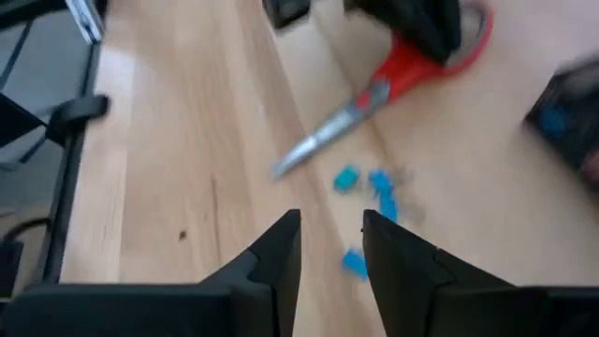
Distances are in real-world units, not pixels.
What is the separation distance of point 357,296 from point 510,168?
11.1 cm

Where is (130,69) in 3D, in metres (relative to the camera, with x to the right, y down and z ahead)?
(-0.165, -0.097, 0.292)

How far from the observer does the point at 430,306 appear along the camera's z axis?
0.06m

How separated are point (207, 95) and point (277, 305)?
220 millimetres

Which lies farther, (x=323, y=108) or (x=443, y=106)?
(x=323, y=108)

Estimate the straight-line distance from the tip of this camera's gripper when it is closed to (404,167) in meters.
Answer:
0.09

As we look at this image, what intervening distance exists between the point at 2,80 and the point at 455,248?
263.4 cm

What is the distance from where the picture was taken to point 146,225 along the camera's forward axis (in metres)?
0.20

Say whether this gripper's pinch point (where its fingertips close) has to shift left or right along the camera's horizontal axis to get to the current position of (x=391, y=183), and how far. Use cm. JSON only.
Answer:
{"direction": "right", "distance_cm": 4.3}

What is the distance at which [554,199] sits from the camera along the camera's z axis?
0.15 meters

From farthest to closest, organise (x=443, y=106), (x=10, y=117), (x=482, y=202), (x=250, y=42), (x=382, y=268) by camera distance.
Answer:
(x=10, y=117)
(x=250, y=42)
(x=443, y=106)
(x=482, y=202)
(x=382, y=268)

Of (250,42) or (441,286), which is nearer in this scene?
(441,286)

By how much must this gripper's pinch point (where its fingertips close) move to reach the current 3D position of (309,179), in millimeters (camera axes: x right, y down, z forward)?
(-5, -12, 82)

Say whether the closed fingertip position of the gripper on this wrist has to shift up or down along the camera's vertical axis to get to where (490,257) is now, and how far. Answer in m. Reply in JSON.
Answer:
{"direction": "down", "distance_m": 0.025}

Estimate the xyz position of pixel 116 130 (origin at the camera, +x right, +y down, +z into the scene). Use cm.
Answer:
(-15.5, -3.3, 25.3)

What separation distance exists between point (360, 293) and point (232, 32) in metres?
0.25

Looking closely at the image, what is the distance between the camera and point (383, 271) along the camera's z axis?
0.08 meters

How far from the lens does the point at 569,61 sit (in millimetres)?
193

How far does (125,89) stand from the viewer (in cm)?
27.8

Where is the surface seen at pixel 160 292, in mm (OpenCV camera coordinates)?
(-16, 14, 35)

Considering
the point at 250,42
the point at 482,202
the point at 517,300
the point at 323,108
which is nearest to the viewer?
the point at 517,300

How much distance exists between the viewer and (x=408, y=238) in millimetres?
80

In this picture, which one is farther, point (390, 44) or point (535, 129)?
point (390, 44)

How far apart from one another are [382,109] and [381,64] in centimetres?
4.1

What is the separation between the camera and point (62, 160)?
25.0cm

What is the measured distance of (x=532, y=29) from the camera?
8.33 inches

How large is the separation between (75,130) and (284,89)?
0.19 metres
